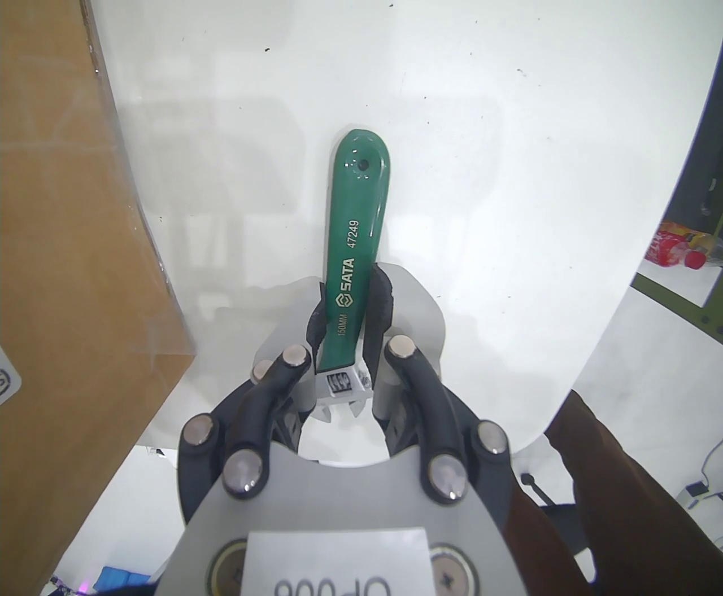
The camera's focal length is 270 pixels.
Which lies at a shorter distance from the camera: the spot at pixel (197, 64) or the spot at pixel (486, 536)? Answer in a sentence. The spot at pixel (486, 536) is in front.
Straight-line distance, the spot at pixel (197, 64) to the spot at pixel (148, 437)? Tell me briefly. About 9.4 inches apart.
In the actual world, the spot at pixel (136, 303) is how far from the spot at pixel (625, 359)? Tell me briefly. 56.5 inches or so.
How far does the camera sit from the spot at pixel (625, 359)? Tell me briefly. About 37.7 inches from the camera.
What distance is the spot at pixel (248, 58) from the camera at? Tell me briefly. About 3.5 inches from the camera.
